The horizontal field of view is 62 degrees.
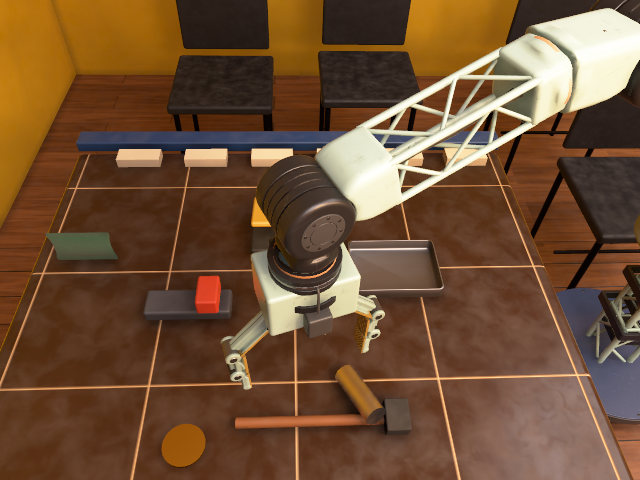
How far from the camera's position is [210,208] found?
47.23 inches

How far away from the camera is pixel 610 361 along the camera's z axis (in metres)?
1.72

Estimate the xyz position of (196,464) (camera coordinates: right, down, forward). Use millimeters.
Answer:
(-191, 347, 824)

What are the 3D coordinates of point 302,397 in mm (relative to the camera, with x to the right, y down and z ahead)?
(-30, 267, 903)

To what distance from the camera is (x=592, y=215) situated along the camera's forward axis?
1.85 m

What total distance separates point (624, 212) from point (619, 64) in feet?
4.80

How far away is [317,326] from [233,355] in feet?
0.46

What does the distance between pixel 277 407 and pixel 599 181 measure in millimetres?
1620

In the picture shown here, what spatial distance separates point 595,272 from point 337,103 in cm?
133.4

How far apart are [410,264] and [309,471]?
463mm

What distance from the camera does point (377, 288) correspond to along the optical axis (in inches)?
41.71

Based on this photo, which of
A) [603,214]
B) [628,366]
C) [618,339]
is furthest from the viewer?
[603,214]

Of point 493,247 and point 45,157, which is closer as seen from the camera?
point 493,247

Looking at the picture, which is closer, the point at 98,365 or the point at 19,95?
the point at 98,365

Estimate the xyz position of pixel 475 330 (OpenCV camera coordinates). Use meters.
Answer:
(0.293, 0.171, 1.004)

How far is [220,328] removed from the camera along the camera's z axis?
0.99 m

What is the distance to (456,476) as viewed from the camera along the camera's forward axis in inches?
32.45

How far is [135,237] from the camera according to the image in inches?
44.65

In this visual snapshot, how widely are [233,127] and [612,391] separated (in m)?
2.17

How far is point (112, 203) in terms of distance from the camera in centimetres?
120.1

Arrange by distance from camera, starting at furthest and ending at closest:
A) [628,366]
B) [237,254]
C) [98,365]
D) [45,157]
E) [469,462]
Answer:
[45,157]
[628,366]
[237,254]
[98,365]
[469,462]

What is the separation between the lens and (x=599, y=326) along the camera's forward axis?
5.652 ft

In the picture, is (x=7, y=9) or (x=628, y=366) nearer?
(x=628, y=366)
